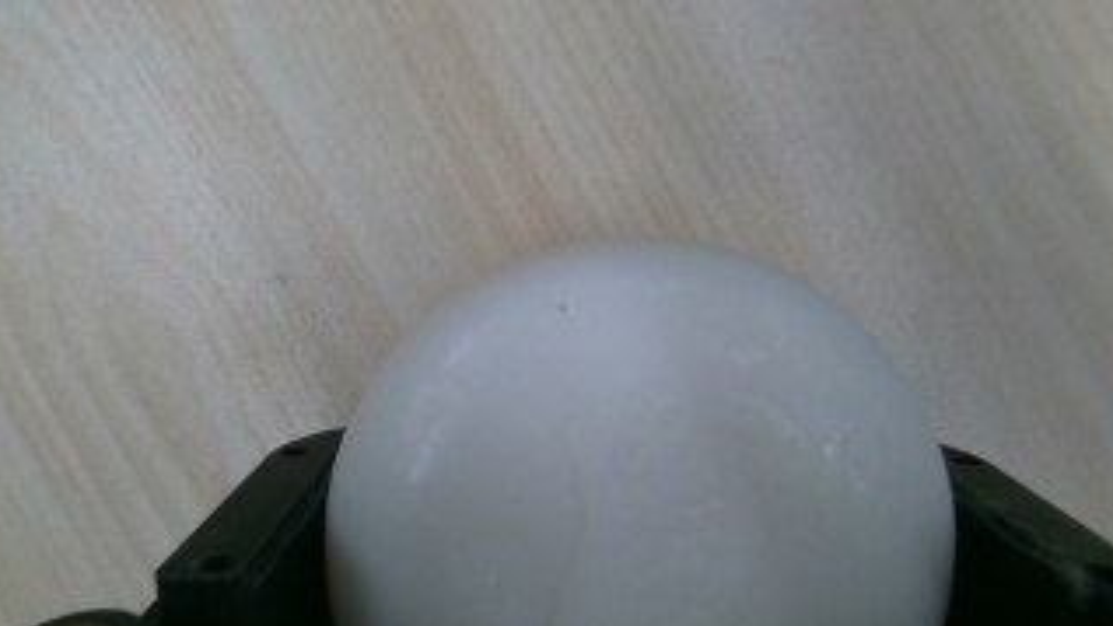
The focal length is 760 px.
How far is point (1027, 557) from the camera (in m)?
0.07
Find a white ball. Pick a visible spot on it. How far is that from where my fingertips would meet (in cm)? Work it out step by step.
Where the fingertips would meet: at (601, 463), depth ≈ 11.2 cm
White ball: at (642, 519), depth ≈ 6.7 cm
Forward = object depth - fingertip depth = 6.7 - 11.2 = -4.5 cm
Right of the fingertips ≈ 0.0 cm
Down from the fingertips ≈ 0.2 cm
Distance = √(forward² + right² + down²) = √((-4.5)² + 0.0² + 0.2²) = 4.5 cm
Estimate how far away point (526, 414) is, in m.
0.07
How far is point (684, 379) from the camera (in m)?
0.07
